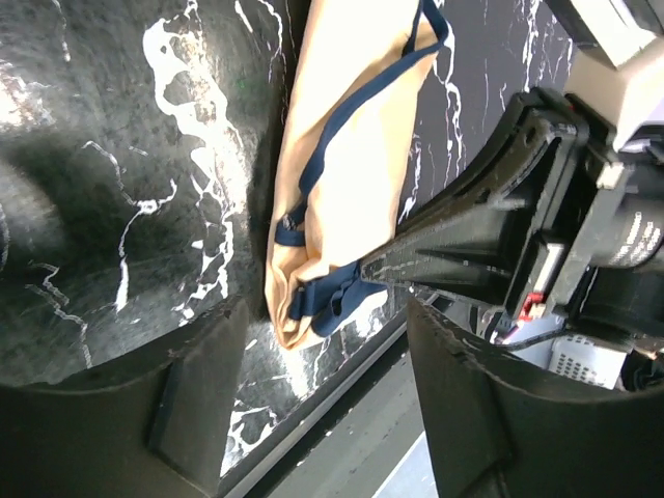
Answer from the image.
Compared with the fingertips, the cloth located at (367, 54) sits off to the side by 17 millimetres right.
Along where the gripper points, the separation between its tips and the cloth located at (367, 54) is 103 millimetres.
